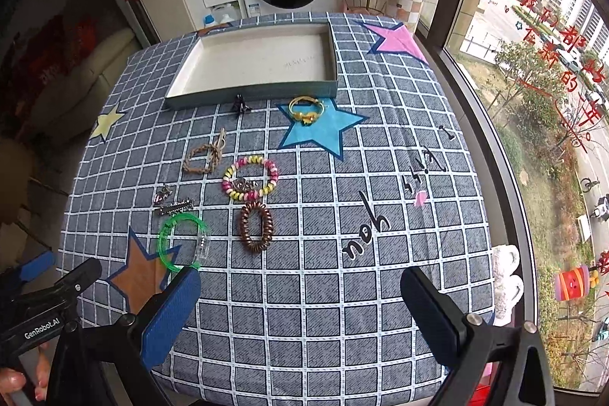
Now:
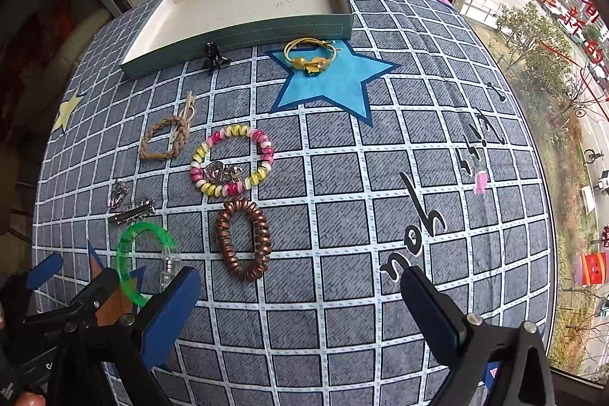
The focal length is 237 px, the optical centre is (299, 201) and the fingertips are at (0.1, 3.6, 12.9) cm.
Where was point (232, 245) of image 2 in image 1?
[248, 230]
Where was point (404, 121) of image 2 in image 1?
[365, 158]
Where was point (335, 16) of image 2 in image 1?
[325, 82]
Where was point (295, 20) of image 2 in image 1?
[297, 84]
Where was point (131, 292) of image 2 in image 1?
[167, 263]
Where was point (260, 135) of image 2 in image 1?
[270, 163]
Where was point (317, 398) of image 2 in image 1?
[298, 348]
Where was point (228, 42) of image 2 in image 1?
[250, 95]
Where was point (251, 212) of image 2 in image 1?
[262, 210]
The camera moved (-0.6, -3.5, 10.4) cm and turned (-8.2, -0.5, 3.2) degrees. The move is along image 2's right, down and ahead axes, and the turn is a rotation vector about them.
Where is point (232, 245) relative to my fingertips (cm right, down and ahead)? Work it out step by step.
Same point in image 1: (248, 230)
Lens distortion: small
Without the rotation = (248, 230) rotated by (8.2, 0.5, -3.2) degrees = (251, 199)
Disparity in y = 199 − 245 = -46 px
Pixels from centre = 199 − 201 = -2 px
Depth = (focal length × move down − pixels from centre × move ahead) ÷ disparity = (237 × (-3.5) − (-2) × 10.4) ÷ (-46) = (-829.5 − (-20.8)) ÷ (-46) = -808.7 ÷ (-46) = 17.6 cm
Right of the camera ≈ -5.1 cm
Down from the camera ≈ 3.4 cm
Offset = (right, down, depth) − fingertips = (-5.1, 3.4, 17.6) − (0.1, 3.6, 12.9) = (-5.2, -0.2, 4.7) cm
Is that point where the fingertips would close? no
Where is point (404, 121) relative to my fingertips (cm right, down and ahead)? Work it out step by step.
Same point in image 1: (365, 158)
Lens distortion: too large to triangulate
Depth by eye ≈ 18.5 cm
Right of the camera ≈ 9.2 cm
Down from the camera ≈ -7.0 cm
Offset = (right, down, depth) − fingertips = (9.2, -7.0, 18.5) − (0.1, 3.6, 12.9) = (9.1, -10.6, 5.6) cm
Is that point where the fingertips would close? no
